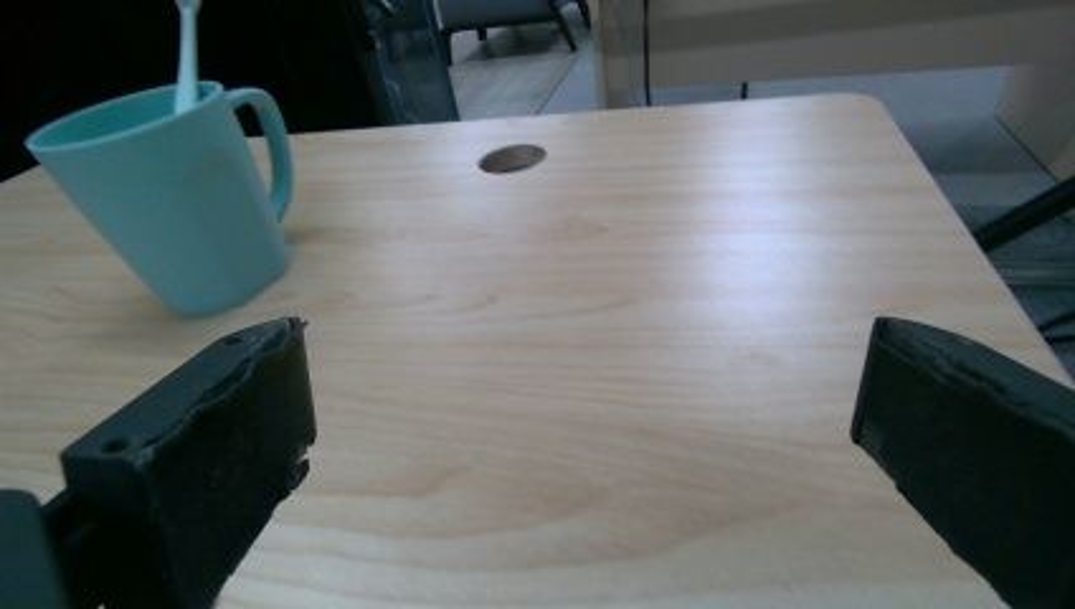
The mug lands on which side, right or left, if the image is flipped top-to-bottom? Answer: left
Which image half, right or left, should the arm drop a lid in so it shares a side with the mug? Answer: left
